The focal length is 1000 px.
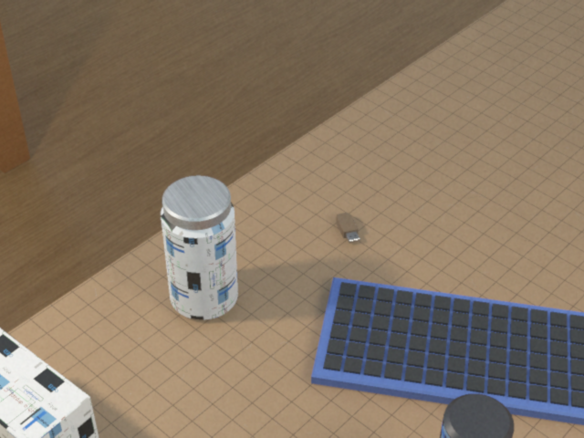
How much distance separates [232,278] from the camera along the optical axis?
972 millimetres

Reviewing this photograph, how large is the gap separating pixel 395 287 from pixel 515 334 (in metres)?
0.13

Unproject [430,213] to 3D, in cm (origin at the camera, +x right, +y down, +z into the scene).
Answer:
(15.4, -0.6, 110.9)

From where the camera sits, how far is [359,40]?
266.8 centimetres

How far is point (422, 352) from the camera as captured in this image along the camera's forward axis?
942mm

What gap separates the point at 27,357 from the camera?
2.828 feet

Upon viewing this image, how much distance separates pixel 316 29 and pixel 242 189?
5.394 ft

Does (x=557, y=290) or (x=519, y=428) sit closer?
(x=519, y=428)

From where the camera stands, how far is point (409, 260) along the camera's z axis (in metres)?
1.05

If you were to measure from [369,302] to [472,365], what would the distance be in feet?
0.40

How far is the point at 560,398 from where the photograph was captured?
0.90 metres

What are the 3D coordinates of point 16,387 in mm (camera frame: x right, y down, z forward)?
(-230, 141, 839)

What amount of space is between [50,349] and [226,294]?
0.18 metres

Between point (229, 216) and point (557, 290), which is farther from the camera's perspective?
point (557, 290)

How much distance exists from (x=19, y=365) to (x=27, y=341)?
0.387ft

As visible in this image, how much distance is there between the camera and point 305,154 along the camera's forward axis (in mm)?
1184

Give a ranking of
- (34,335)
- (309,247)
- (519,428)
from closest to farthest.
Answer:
(519,428) → (34,335) → (309,247)

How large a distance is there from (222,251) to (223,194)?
0.05 meters

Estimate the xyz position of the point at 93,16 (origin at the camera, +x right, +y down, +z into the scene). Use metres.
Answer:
(-0.542, -0.553, 2.741)

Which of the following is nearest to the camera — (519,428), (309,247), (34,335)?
(519,428)

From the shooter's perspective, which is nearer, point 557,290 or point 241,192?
point 557,290

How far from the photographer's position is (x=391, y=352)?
0.94 m

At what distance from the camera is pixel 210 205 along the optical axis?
0.91 m
